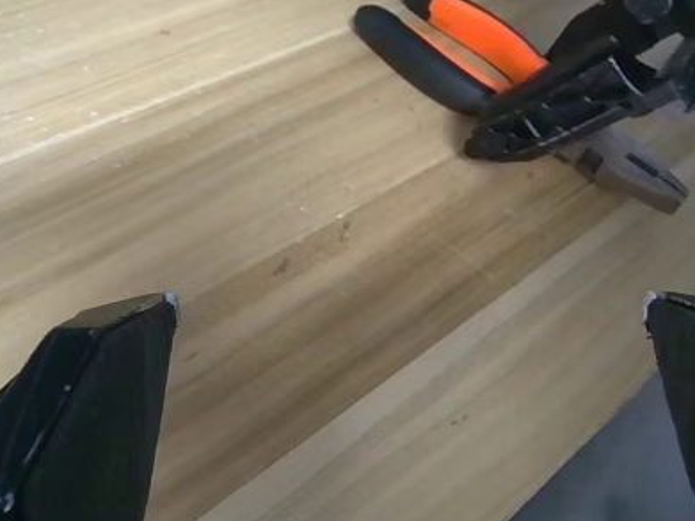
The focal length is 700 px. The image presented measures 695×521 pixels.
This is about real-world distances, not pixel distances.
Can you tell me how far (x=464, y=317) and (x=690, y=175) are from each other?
0.448 ft

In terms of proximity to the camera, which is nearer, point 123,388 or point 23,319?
point 123,388

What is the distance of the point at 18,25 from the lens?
10.53 inches

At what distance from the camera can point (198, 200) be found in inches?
9.37

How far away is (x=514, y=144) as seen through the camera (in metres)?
0.258

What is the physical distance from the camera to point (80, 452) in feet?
0.234

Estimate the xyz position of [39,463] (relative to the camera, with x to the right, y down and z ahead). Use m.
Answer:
(-0.028, 0.019, 0.064)

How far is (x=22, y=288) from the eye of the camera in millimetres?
207

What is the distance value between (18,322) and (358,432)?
0.103 m

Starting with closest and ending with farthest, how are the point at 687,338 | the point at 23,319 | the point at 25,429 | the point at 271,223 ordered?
the point at 25,429 < the point at 687,338 < the point at 23,319 < the point at 271,223

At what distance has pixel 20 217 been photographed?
22.1cm

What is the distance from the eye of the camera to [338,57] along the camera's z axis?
0.293 meters

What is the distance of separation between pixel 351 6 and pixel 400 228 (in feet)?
0.407

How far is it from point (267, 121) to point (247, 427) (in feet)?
0.390

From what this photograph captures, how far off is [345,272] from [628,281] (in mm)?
106

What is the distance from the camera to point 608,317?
0.246 meters

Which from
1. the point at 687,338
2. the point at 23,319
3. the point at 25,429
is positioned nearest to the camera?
the point at 25,429

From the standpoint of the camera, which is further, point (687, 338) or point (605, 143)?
point (605, 143)

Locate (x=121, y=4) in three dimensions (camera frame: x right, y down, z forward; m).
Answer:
(-0.092, -0.105, 0.286)

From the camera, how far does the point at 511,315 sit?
0.779ft

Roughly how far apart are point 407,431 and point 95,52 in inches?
7.20

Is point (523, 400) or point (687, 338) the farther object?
point (523, 400)

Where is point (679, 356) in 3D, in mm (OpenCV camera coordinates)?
(47, 13, 97)
